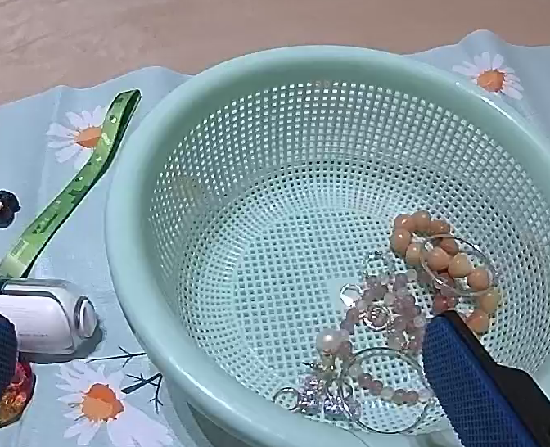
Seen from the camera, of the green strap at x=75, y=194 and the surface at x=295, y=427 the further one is the green strap at x=75, y=194.
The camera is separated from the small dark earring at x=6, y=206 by 28 centimeters.
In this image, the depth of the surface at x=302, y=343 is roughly 24 centimeters.
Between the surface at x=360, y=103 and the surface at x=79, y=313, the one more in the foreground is the surface at x=79, y=313.
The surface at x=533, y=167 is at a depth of 23 centimeters.
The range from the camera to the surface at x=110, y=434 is 20 centimeters.
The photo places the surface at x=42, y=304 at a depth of 22 centimeters.
